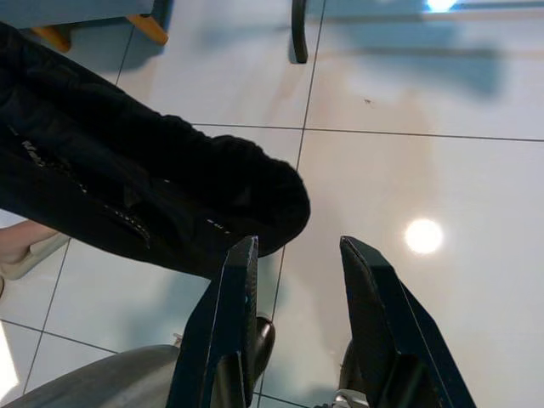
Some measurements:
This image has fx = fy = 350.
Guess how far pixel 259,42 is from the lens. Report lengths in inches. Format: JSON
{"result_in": 36.1}
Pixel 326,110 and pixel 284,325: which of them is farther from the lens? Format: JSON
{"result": "pixel 326,110"}
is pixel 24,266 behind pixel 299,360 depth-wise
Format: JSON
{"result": true}
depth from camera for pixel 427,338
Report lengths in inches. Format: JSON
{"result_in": 2.8}
